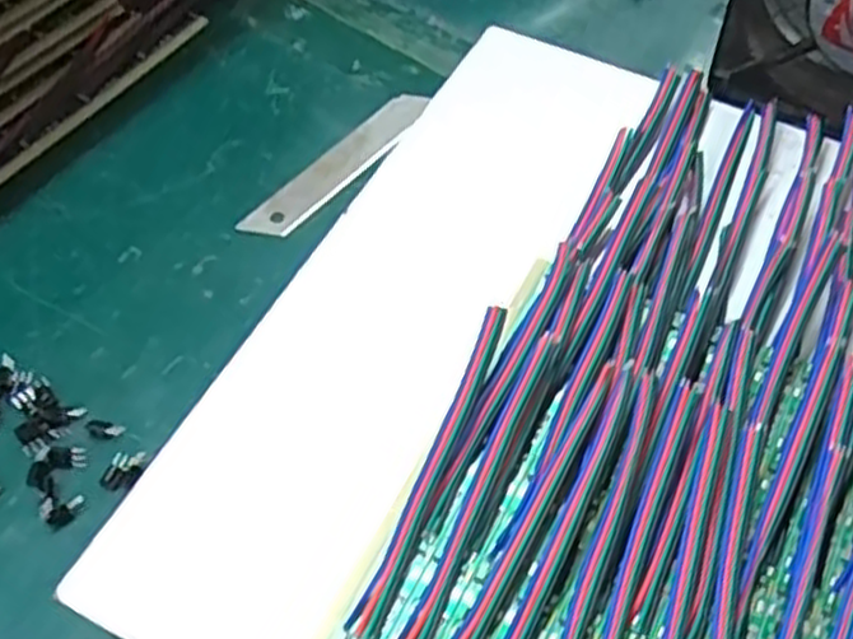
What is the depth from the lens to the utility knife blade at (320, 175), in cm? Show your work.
Opposite edges: (256, 234), (426, 97)
Real size across the line of sight ≈ 8.8 cm
Size in the image = √((426 - 256)² + (234 - 97)²) = 218 px
Focal length ≈ 890 px
Depth = focal length × real size / size in the image = 890 × 8.8 / 218 = 35.9 cm
